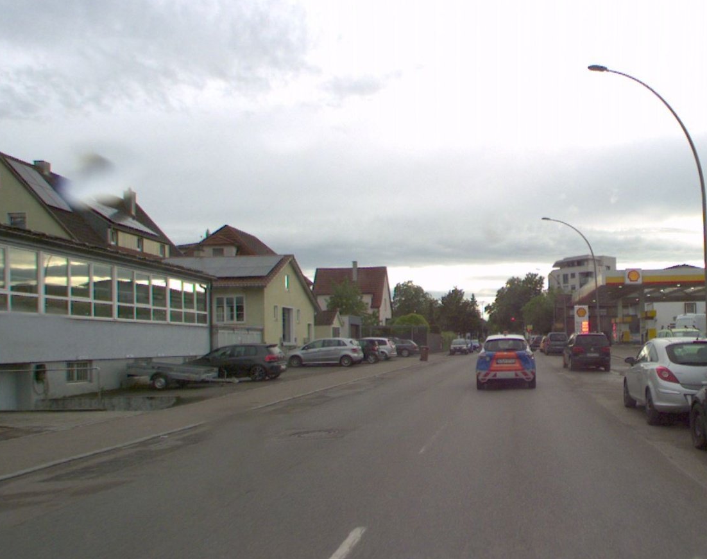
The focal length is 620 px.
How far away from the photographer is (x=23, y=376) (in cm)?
2031

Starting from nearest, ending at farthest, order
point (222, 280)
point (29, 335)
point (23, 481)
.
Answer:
point (23, 481) < point (29, 335) < point (222, 280)

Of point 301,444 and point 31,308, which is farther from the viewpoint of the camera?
point 31,308

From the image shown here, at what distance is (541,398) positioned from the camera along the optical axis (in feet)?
45.6

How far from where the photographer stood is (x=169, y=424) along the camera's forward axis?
44.3 ft

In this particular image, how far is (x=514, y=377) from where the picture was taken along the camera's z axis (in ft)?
52.9

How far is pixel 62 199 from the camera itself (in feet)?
142

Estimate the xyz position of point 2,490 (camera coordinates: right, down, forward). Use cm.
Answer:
(-387, 246, 826)

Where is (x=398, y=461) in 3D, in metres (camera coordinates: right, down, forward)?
(0.59, 2.16, 7.46)

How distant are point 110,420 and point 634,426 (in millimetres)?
10528

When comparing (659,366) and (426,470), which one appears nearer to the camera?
(426,470)

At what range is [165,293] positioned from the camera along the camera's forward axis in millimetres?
27375

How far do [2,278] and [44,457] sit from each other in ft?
35.6

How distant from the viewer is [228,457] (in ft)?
29.8

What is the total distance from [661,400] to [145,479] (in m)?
7.23

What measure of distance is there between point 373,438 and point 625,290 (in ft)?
158

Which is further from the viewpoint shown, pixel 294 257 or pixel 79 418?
pixel 294 257

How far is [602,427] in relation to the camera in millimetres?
9071

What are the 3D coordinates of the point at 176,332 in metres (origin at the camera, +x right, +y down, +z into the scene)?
(-6.74, 2.25, 27.96)

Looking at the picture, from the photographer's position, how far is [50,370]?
828 inches

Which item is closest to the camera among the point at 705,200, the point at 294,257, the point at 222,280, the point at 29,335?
the point at 705,200

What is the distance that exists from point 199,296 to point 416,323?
3566 centimetres

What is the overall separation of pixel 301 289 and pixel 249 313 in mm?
6481
